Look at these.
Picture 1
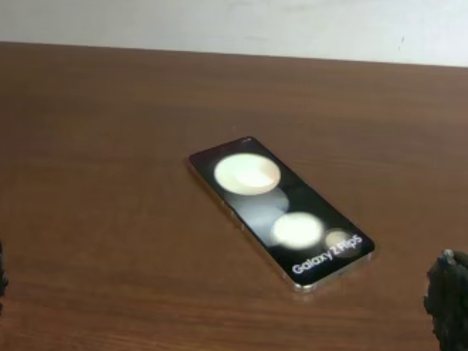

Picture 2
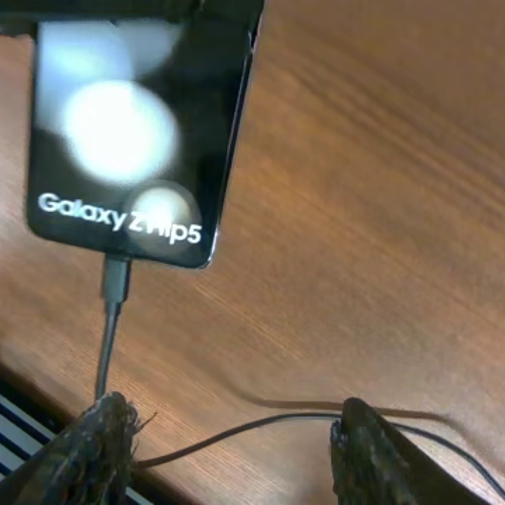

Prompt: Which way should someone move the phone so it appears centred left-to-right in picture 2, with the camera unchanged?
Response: right

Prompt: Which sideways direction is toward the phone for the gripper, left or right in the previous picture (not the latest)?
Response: right

